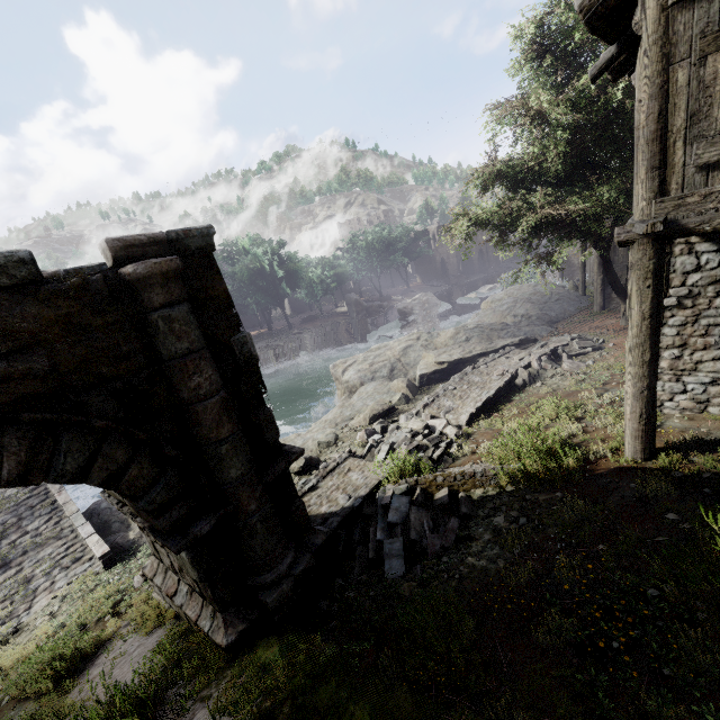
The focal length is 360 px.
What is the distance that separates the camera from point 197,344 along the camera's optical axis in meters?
4.72

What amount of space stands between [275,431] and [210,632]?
3.00 metres

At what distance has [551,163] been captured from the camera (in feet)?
49.9

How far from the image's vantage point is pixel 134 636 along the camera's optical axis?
633 cm

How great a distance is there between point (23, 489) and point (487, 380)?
56.4 feet

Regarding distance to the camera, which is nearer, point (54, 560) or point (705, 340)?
point (705, 340)

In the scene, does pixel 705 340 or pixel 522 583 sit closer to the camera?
pixel 522 583

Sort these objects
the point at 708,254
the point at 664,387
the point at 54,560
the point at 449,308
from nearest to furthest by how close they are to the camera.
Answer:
the point at 708,254 < the point at 664,387 < the point at 54,560 < the point at 449,308

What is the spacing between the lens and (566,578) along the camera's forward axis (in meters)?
4.69

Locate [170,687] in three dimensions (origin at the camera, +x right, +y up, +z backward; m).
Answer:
(-2.54, -4.39, -4.82)

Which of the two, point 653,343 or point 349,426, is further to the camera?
point 349,426

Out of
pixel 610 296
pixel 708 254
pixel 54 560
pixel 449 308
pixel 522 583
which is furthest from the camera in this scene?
pixel 449 308

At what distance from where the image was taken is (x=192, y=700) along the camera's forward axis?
4.54 metres

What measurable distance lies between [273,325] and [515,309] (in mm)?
38982

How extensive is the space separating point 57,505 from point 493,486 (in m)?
14.5

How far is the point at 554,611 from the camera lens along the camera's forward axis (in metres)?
4.40

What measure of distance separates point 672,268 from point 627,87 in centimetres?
936

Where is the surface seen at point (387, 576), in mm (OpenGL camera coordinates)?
(456, -3584, -5957)

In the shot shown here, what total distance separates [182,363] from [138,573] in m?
6.67

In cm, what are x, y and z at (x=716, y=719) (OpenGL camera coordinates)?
(296, -299, -299)

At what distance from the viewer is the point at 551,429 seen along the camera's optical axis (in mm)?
8633

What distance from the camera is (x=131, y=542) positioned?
11328mm

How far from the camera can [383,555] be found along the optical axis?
636 centimetres
